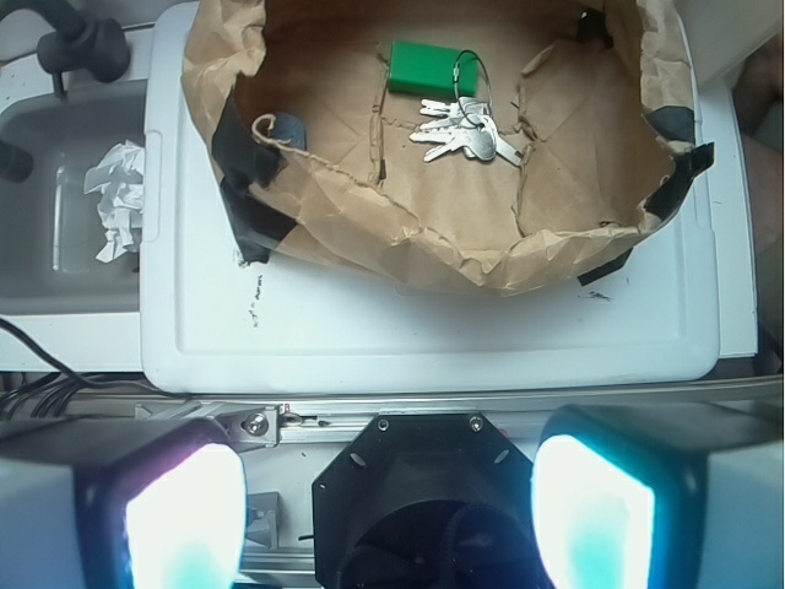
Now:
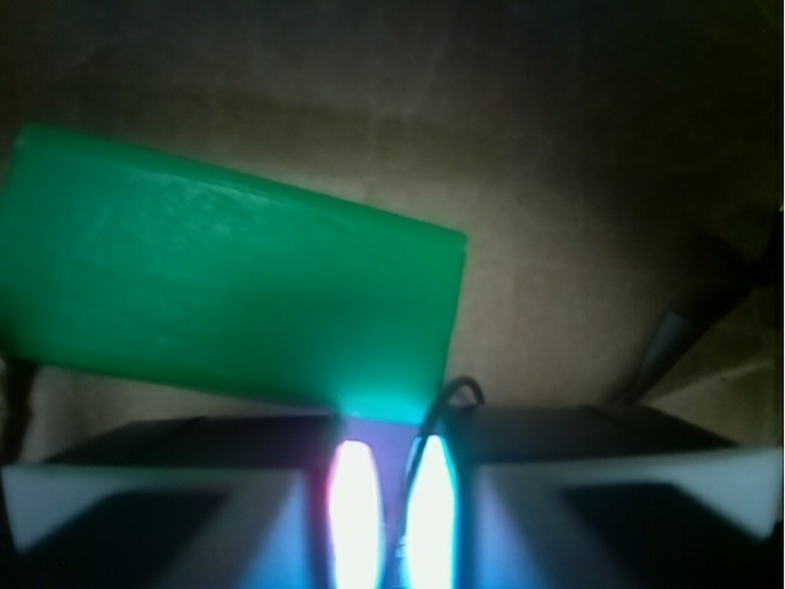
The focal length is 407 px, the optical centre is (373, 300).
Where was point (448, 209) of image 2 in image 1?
[476, 34]
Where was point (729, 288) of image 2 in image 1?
[568, 46]
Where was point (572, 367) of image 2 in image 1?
[514, 69]
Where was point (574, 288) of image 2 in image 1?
[513, 50]
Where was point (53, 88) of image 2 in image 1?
[389, 17]
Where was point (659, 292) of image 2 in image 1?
[542, 49]
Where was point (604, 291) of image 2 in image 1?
[523, 50]
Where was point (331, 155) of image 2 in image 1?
[447, 25]
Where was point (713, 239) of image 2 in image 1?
[559, 32]
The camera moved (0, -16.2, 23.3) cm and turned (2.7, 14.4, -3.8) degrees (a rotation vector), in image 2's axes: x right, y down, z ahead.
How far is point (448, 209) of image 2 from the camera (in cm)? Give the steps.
Match in image 1: (476, 34)
Lens distortion: too large to triangulate
Estimated depth ~ 7.2 cm
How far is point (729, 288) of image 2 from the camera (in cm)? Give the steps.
Match in image 1: (568, 46)
Lens distortion: too large to triangulate
Estimated depth ~ 8.3 cm
